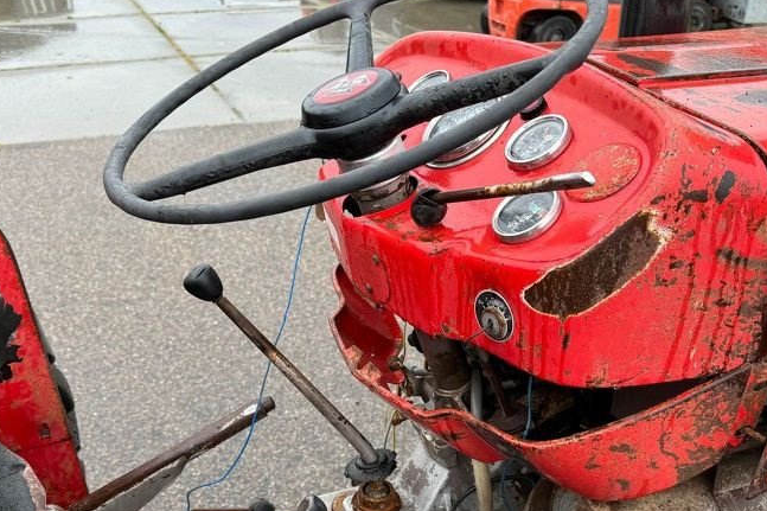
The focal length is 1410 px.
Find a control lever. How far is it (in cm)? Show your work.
Location: (327, 409)
Endpoints: (195, 268), (385, 474)
Span in the image = √((385 - 195)² + (474 - 268)²) = 280 px
Actual span ≈ 27.6 cm
Depth = focal length · actual span / span in the image = 1410 · 27.6 / 280 = 139.0 cm
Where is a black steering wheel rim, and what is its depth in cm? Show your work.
Location: (362, 131)
Endpoints: (110, 199), (606, 10)
Span in the image = √((606 - 110)² + (199 - 10)²) = 531 px
Actual span ≈ 40.7 cm
Depth = focal length · actual span / span in the image = 1410 · 40.7 / 531 = 108.1 cm
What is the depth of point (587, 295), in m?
1.084
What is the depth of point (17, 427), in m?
1.398
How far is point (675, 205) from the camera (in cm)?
107.8
